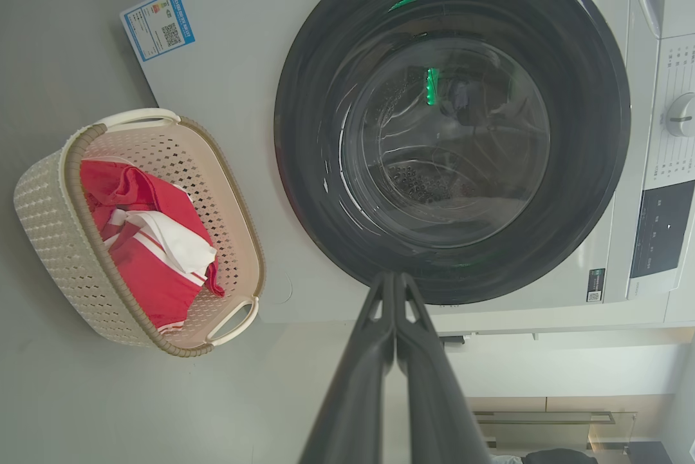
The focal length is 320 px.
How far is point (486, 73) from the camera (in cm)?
37.8
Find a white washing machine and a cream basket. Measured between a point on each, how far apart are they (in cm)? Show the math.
White washing machine: pixel (463, 139), depth ≈ 42.1 cm
Cream basket: pixel (146, 136), depth ≈ 35.3 cm
Difference across the image ≈ 38.1 cm
Depth difference = 42.1 − 35.3 = 6.8 cm
Total distance = √(difference across the image² + depth difference²) = √(38.1² + 6.8²) = 38.7 cm
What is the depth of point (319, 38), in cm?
35.1
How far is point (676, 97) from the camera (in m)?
0.38
